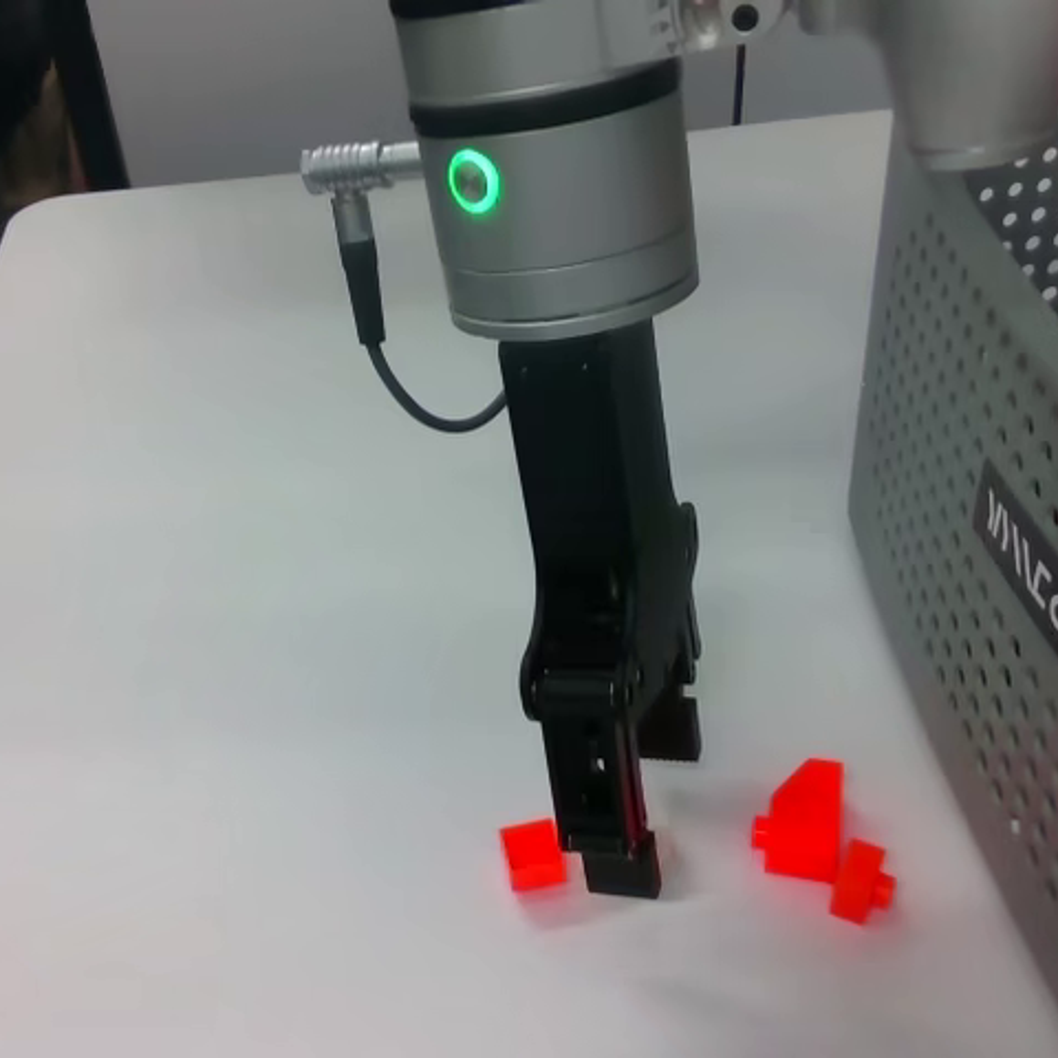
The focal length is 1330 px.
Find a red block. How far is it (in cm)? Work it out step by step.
Position in the image: (799, 832)
Edges: (794, 876), (801, 768)
Span in the image = √((801 - 794)² + (876 - 768)²) = 108 px
Real span ≈ 3.0 cm
Distance from the camera = focal length · real span / span in the image = 1330 · 3.0 / 108 = 36.9 cm
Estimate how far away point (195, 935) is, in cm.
37.4
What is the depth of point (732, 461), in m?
0.52
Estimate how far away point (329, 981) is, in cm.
36.0
